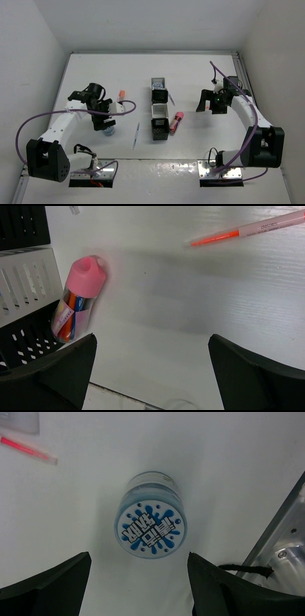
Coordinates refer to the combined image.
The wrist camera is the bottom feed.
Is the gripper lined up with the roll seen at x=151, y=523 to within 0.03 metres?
yes

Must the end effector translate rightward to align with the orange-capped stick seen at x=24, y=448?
no

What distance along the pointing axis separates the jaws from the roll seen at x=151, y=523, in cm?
3.1 centimetres forward.

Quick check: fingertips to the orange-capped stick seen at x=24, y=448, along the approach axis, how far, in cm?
11.6 centimetres or so.

